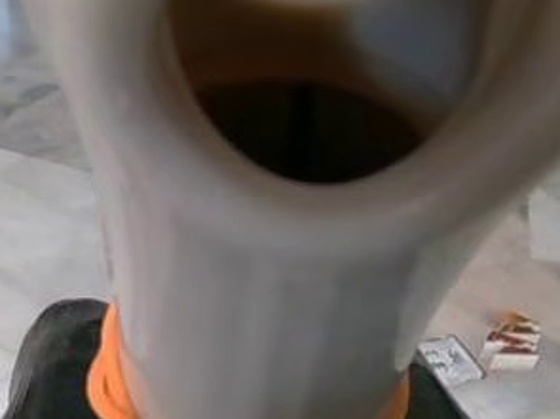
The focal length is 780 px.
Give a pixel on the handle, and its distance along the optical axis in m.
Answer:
[247,308], 0.078 m

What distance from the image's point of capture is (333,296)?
7.7 centimetres

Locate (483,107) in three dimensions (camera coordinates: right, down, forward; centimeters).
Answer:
(1.8, -0.9, 7.5)

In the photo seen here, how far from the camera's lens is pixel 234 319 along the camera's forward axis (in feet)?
0.258

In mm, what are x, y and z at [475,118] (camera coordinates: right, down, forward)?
(18, -8, 75)

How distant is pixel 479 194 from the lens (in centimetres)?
7.6

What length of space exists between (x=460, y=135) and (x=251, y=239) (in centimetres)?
2.2

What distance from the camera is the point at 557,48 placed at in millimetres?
70

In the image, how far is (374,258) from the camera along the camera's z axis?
0.075 metres

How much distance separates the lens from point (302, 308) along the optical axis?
0.253ft

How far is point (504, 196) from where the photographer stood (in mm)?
78

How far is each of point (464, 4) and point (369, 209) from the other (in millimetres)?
20

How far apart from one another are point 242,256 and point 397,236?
0.57 inches

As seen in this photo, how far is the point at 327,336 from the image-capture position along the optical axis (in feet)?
0.263
